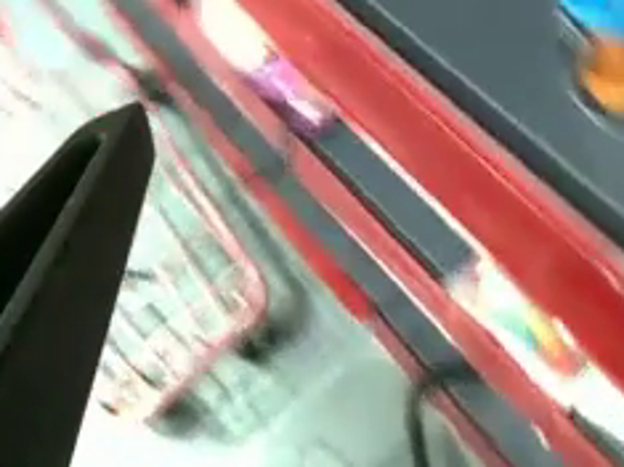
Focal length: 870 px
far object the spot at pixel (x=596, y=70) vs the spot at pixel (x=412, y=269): the spot at pixel (x=412, y=269)
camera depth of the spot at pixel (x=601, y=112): 10 inches
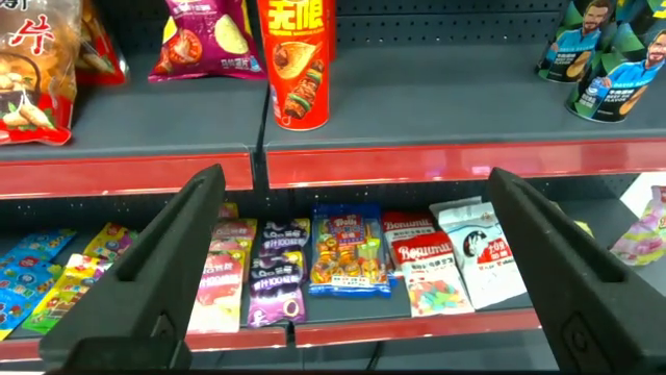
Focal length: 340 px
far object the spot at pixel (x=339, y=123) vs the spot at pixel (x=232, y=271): the spot at pixel (x=232, y=271)
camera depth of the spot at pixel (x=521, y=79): 19 inches
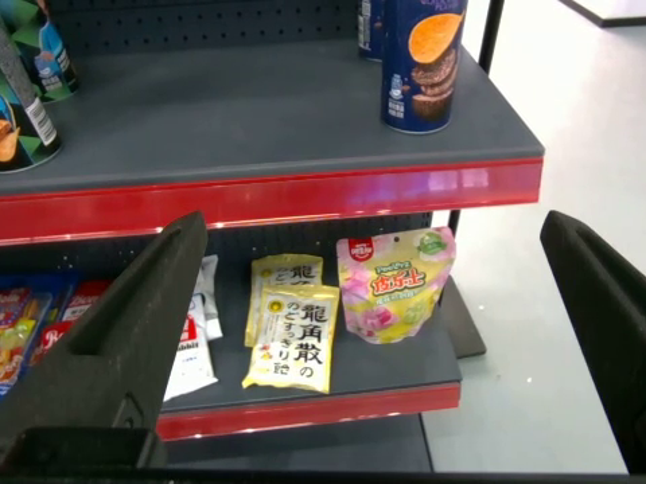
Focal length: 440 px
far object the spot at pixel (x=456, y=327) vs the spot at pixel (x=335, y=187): the spot at pixel (x=456, y=327)
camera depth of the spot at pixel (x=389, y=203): 15 inches
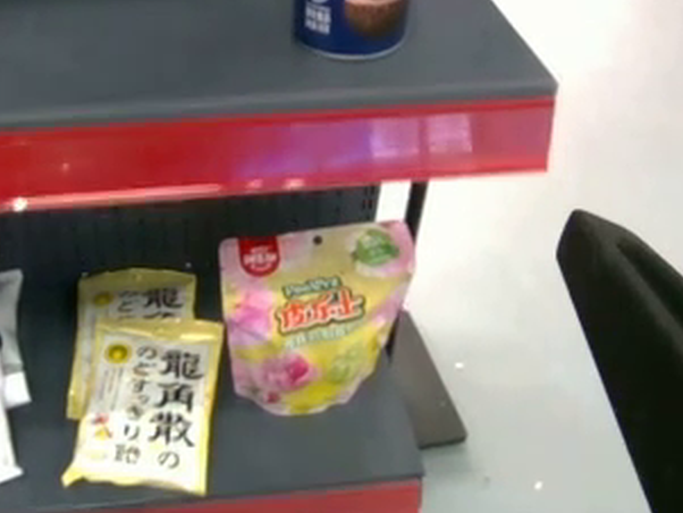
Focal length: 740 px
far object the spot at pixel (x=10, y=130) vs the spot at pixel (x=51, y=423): the spot at pixel (x=51, y=423)
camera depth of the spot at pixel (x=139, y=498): 26 inches
